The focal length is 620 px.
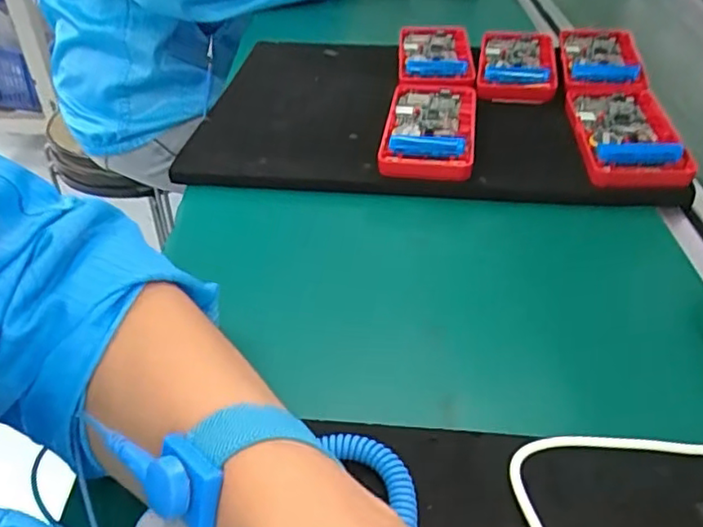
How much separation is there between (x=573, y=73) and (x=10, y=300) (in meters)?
0.441

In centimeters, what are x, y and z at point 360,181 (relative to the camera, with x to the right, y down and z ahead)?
(0.6, -5.4, 41.2)

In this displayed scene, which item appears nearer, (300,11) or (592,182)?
(592,182)

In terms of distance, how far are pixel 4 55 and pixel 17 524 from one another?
1.724 meters

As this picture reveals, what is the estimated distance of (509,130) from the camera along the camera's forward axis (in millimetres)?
451

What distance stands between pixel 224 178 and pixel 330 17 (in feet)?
1.407

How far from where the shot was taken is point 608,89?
1.571 ft

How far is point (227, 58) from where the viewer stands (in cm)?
91.7

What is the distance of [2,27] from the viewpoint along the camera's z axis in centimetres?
181.2

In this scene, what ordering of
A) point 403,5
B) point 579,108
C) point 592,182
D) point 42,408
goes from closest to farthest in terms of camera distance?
point 42,408 < point 592,182 < point 579,108 < point 403,5

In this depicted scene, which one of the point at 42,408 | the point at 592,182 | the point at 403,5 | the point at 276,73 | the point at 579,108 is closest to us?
the point at 42,408

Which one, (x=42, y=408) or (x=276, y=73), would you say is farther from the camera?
(x=276, y=73)

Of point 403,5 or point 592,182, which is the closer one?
point 592,182

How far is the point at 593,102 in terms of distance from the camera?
1.519 feet

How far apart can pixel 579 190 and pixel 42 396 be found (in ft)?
1.063

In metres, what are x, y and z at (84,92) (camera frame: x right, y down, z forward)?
(-0.353, -0.226, 0.822)

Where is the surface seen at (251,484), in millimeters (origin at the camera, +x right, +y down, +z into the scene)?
(-27, 59, 166)

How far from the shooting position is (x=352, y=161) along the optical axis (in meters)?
0.421

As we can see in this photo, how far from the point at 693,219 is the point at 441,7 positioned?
46.7 cm

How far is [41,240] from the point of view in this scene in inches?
9.43

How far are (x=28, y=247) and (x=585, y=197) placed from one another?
31.8 cm

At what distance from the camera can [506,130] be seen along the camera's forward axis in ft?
1.478

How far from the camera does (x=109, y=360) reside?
22.0cm
